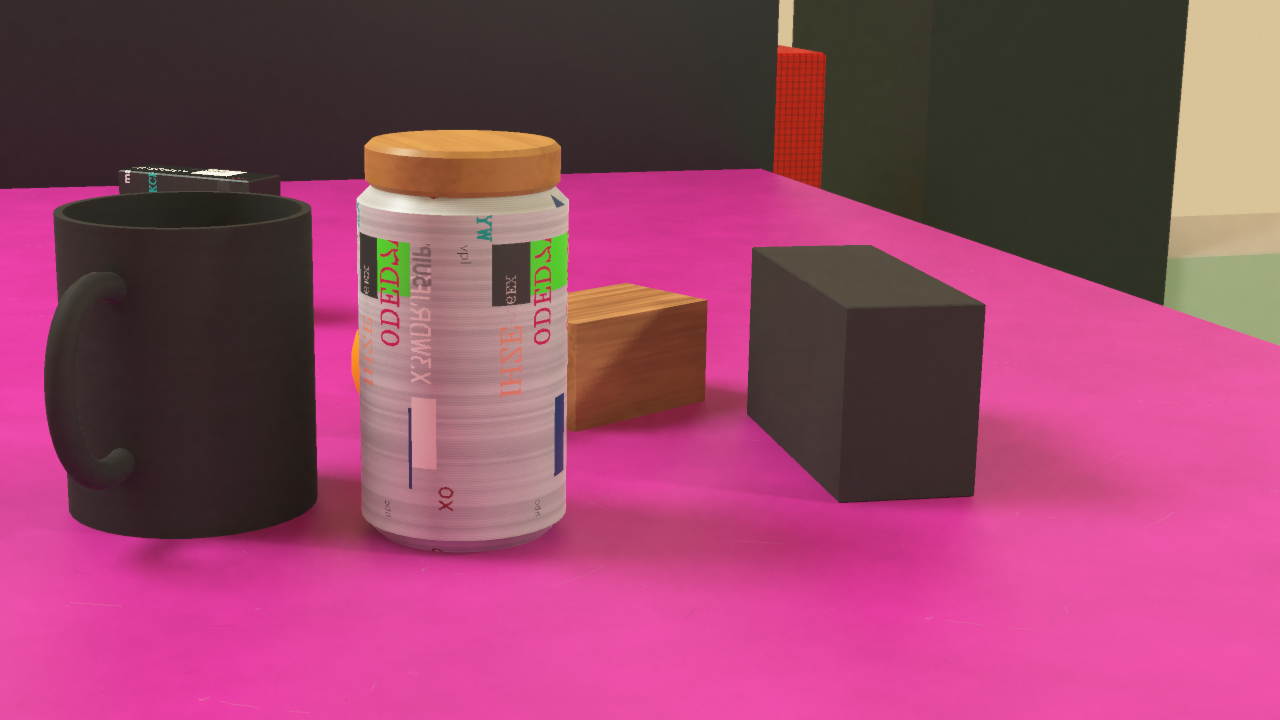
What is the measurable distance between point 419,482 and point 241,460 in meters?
0.07

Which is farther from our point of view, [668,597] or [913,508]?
[913,508]

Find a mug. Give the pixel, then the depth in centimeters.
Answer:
(184, 362), 63.4 centimeters

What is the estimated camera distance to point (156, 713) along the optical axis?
50.8 cm

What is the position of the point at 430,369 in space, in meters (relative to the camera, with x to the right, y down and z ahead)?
(-0.069, 0.003, 0.620)

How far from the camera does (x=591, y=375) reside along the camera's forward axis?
792mm

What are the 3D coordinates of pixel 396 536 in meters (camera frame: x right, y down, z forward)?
(-0.082, 0.060, 0.641)

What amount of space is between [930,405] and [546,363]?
0.15 metres

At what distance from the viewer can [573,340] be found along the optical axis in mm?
783

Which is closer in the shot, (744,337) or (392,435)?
(392,435)

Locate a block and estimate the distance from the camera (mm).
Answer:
(866, 371), 691 mm

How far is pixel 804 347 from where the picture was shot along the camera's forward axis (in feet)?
2.42

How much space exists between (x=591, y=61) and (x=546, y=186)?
952mm

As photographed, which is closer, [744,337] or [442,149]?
[442,149]

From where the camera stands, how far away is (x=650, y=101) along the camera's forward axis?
5.191 feet

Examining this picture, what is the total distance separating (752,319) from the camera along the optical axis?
80.8 centimetres

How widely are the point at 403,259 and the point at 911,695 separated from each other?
216 millimetres

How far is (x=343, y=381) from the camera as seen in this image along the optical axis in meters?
0.87

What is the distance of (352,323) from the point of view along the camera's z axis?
990mm
